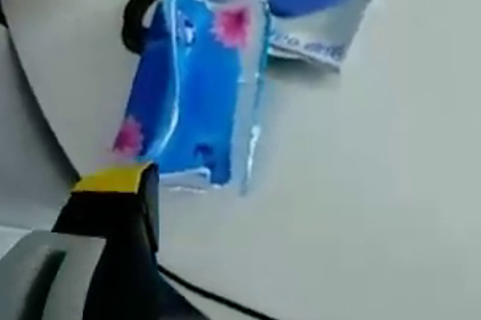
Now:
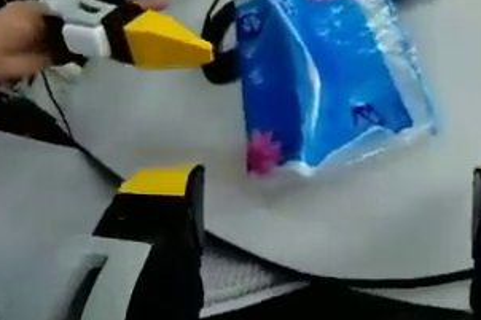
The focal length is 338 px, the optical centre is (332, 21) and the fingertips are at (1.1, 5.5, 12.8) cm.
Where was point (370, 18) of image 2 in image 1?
[243, 77]
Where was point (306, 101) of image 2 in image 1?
[165, 121]
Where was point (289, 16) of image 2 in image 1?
[180, 51]
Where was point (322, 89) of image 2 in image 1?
[179, 119]
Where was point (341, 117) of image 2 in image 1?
[186, 146]
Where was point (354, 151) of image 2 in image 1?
[180, 178]
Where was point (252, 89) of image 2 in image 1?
[140, 82]
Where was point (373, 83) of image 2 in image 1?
[217, 134]
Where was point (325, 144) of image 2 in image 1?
[166, 163]
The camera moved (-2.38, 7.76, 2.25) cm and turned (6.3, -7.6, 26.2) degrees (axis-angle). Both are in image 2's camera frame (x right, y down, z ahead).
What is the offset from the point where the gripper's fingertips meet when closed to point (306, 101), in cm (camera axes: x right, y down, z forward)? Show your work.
Same point in image 1: (165, 121)
Lens distortion: too large to triangulate
Estimated depth ≈ 15.5 cm
Right of the camera = (x - centre x) · depth / focal length = (306 - 332) · 15.5 / 338 = -1.2 cm
Down from the camera = (y - centre y) · depth / focal length = (101 - 21) · 15.5 / 338 = 3.7 cm
Offset = (right, down, depth) - fingertips = (-1.2, 3.7, 15.5) - (1.1, 5.5, 12.8) = (-2.3, -1.8, 2.7) cm
Would closing now pinch that exact spot? no
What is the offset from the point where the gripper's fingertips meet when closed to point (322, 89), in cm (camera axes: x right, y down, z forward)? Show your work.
Same point in image 1: (179, 119)
Lens distortion: too large to triangulate
Estimated depth ≈ 16.6 cm
Right of the camera = (x - centre x) · depth / focal length = (322 - 332) · 16.6 / 338 = -0.5 cm
Down from the camera = (y - centre y) · depth / focal length = (89 - 21) · 16.6 / 338 = 3.3 cm
Offset = (right, down, depth) - fingertips = (-0.5, 3.3, 16.6) - (1.1, 5.5, 12.8) = (-1.6, -2.2, 3.8) cm
Would closing now pinch that exact spot? no
